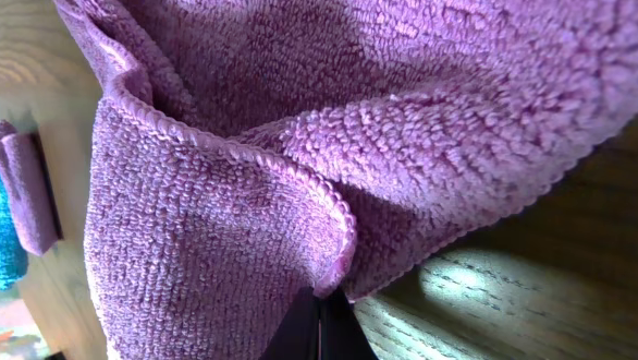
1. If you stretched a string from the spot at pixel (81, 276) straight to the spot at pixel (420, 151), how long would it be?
About 37.9cm apart.
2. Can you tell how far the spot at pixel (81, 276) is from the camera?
Depth: 33.5cm.
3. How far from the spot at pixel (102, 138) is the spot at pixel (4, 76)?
~44.5cm
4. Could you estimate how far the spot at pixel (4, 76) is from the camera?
Maybe 40.5cm.
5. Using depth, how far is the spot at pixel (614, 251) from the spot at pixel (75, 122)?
approx 30.7cm
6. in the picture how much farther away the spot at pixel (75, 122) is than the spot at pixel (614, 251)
19.5cm, approximately.
